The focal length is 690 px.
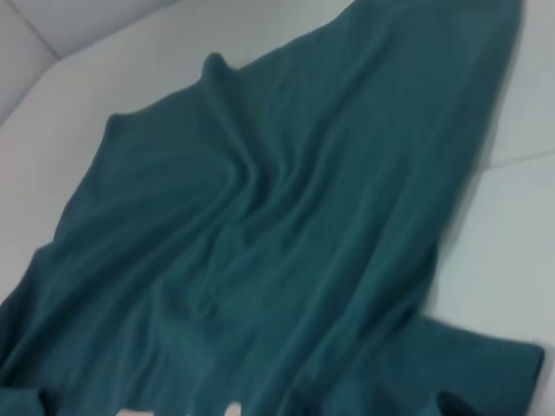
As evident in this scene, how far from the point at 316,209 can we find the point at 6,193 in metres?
0.56

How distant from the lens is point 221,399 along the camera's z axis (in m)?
0.42

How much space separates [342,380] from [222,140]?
0.35m

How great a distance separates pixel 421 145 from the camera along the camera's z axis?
0.49 metres

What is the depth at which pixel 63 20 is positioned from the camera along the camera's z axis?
3.991 feet

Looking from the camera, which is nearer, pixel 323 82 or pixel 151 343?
pixel 151 343

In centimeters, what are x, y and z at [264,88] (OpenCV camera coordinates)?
(-1.2, -12.0, 69.9)

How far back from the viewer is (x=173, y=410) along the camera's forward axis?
441 mm

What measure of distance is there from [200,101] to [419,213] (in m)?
0.38

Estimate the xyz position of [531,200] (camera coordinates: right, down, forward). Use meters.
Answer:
(0.147, -0.004, 0.395)

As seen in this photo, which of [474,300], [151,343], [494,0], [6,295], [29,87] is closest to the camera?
[474,300]

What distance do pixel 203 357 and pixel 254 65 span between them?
386 millimetres

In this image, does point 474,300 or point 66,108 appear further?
point 66,108

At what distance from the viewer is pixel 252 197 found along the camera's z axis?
0.56 meters

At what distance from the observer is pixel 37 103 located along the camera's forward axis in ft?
3.79

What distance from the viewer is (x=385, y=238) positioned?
44.2 cm

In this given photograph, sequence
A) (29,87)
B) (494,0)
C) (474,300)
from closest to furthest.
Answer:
(474,300) → (494,0) → (29,87)

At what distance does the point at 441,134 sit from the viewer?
0.49 m

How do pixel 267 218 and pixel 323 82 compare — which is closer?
pixel 267 218

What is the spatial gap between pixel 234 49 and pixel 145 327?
1.399 feet

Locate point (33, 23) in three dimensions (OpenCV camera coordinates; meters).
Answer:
(-0.418, -0.318, 1.241)

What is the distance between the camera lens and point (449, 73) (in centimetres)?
53.6

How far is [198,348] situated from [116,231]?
0.751ft
